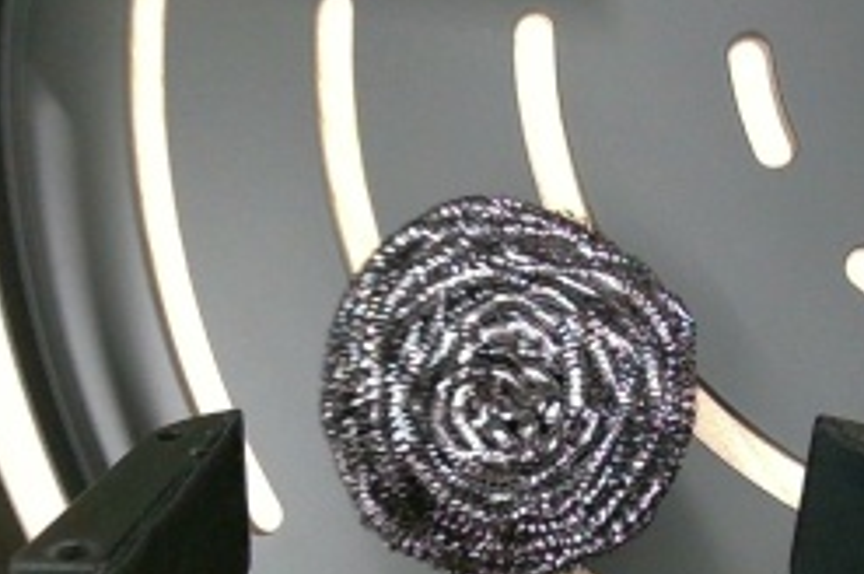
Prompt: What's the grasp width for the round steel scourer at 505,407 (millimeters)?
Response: About 58 mm, judging by the image.

